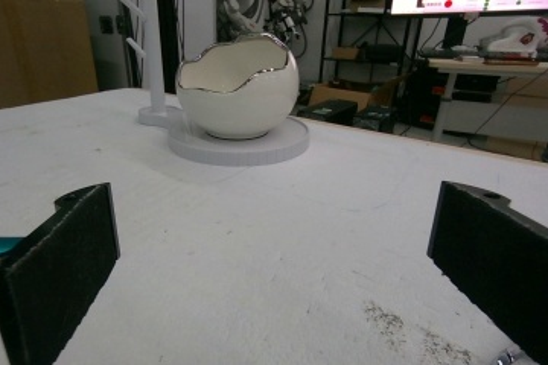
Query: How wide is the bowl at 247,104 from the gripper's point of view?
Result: 12.2 centimetres
